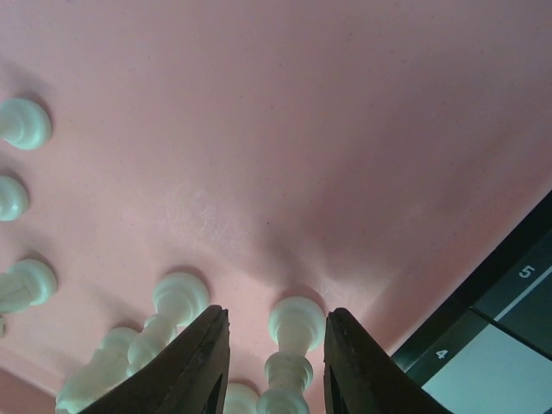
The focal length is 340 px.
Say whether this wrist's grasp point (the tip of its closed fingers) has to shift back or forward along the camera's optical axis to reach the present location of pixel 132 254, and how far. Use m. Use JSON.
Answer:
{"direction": "forward", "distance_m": 0.022}

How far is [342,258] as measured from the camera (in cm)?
10.6

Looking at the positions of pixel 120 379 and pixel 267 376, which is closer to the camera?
pixel 267 376

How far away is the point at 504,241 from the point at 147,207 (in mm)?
105

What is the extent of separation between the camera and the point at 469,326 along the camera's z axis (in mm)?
95

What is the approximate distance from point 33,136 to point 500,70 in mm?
134

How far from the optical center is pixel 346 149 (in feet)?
0.314

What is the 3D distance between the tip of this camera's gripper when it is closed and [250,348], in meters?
0.035

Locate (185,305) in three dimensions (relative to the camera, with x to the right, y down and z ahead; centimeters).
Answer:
(-3.0, 3.2, 11.0)

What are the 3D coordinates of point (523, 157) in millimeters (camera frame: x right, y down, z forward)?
(65, -13, 87)

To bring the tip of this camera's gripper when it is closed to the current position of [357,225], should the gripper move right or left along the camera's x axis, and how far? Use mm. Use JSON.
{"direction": "right", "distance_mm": 23}

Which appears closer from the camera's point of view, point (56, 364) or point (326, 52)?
point (326, 52)

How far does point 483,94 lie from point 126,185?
0.107 meters

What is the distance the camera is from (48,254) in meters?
0.123

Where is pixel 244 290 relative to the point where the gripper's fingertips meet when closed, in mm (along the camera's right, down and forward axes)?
(-12, -5, 20)

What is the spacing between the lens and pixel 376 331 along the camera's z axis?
10.9 cm

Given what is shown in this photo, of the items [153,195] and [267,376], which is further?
[153,195]

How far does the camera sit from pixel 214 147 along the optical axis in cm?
10.1

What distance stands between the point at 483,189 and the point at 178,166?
0.088 meters

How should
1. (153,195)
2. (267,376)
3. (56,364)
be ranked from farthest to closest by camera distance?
(56,364) > (153,195) > (267,376)

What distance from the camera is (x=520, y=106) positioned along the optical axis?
8.5 centimetres

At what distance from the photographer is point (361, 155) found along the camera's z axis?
96mm

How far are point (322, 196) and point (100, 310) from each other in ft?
0.313

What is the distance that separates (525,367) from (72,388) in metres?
0.137

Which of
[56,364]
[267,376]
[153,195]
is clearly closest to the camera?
[267,376]

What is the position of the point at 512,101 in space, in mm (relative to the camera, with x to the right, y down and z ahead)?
(60, -27, 85)

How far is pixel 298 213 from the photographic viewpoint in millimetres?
104
